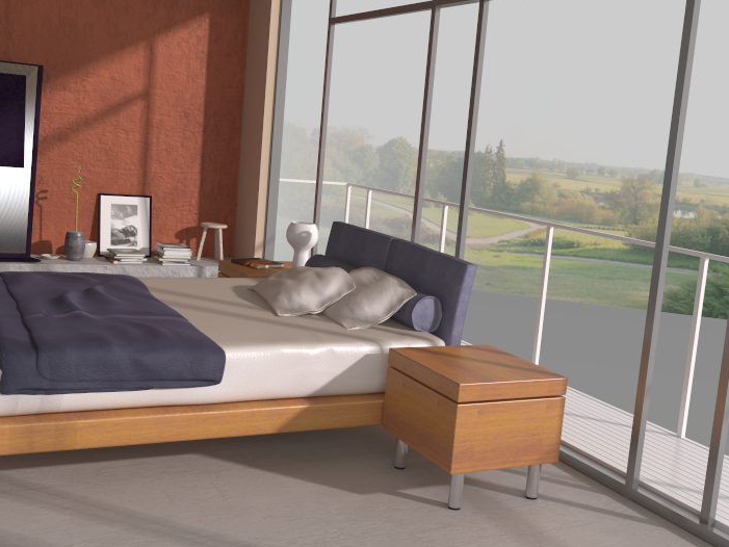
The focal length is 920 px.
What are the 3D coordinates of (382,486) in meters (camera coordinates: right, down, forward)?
(0.08, 0.95, 4.11)

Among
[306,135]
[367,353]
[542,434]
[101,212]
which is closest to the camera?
[542,434]

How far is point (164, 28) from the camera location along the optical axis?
27.2 feet

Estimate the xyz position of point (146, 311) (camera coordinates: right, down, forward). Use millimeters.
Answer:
(-1056, 184, 4551)

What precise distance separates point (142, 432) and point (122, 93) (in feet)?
16.5

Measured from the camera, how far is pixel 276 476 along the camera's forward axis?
413 centimetres

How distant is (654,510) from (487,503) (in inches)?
29.3

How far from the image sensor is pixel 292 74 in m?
25.5

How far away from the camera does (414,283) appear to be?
5.04m

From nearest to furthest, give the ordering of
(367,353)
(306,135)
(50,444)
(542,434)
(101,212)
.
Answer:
(50,444) → (542,434) → (367,353) → (101,212) → (306,135)

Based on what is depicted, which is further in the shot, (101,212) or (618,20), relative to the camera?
(618,20)

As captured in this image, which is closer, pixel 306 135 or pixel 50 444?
pixel 50 444

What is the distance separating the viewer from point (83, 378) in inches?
149

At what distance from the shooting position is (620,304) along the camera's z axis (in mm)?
24173

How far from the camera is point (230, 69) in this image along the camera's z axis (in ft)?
28.2

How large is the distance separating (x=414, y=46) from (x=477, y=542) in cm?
2223

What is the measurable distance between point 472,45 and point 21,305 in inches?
837

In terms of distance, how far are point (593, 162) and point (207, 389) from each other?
21.2 metres

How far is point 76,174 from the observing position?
817 centimetres

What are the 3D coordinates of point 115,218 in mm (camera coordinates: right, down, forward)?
(-2197, -485, 8327)

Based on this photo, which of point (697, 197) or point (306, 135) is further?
point (306, 135)

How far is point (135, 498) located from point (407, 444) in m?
1.17

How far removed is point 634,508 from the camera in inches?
160
